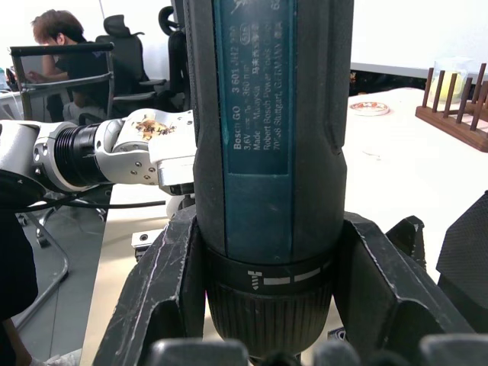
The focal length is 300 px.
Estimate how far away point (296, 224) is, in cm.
6.5
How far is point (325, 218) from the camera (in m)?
0.07
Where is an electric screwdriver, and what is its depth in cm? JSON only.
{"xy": [270, 60], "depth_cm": 5.7}
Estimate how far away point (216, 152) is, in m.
0.06
